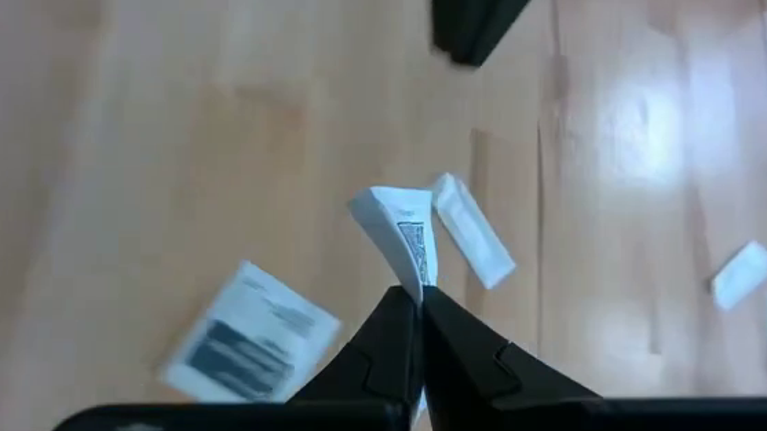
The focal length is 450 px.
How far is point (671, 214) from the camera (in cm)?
28.2
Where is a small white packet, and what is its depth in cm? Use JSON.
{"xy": [460, 215], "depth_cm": 22.9}
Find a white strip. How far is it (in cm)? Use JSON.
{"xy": [755, 262], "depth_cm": 30.2}
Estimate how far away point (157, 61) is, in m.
0.190
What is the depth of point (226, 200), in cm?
19.0
